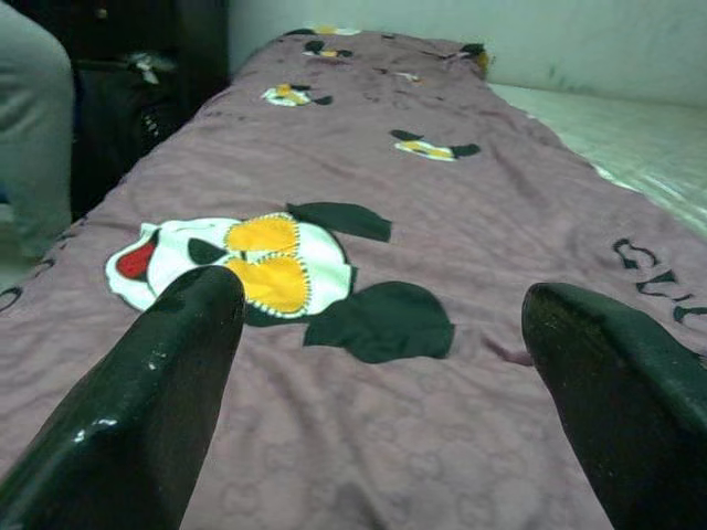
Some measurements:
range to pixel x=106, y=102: 88.7 cm
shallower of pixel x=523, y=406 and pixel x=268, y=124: pixel x=523, y=406
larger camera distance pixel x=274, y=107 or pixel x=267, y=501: pixel x=274, y=107
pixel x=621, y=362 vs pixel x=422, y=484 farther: pixel x=422, y=484
